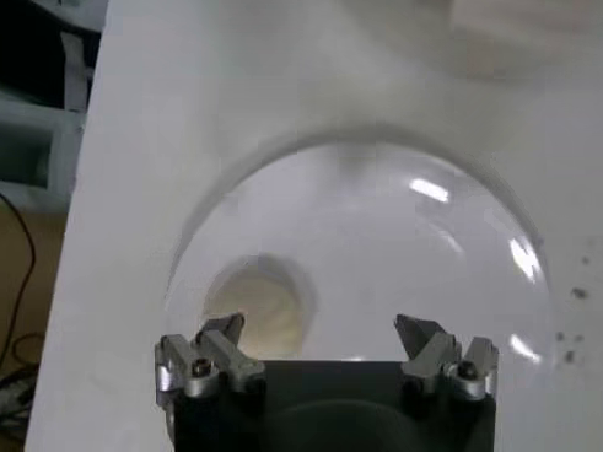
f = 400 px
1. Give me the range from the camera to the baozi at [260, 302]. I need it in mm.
327
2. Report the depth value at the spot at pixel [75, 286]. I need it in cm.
32.9
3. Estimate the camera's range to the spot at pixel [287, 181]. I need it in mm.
324
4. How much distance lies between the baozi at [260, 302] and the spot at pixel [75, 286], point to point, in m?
0.153
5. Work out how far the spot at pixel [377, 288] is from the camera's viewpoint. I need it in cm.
34.2
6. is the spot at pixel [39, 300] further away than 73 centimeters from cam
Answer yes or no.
Yes.
